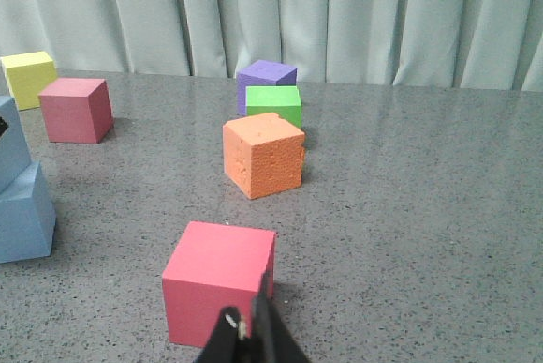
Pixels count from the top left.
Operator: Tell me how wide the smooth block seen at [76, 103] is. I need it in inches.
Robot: ~3.2 inches
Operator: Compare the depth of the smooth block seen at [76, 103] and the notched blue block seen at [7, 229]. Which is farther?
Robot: the smooth block
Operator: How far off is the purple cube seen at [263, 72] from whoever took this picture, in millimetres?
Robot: ~599 millimetres
